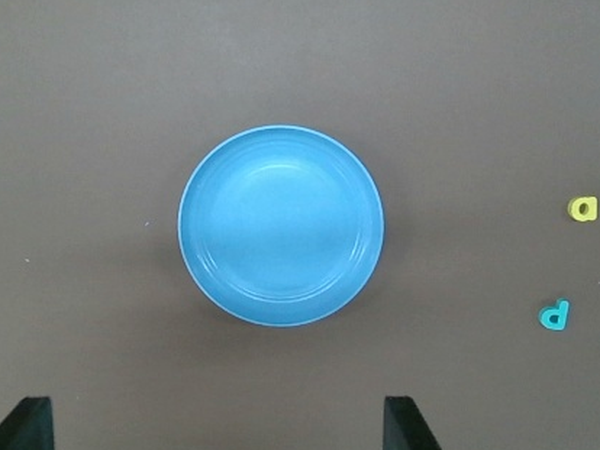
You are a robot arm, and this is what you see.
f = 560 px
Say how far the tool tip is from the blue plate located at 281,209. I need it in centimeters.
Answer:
39.6
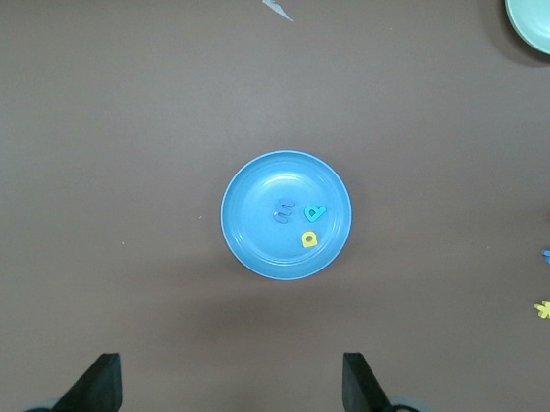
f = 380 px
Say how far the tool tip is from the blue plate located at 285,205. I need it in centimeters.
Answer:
43.1
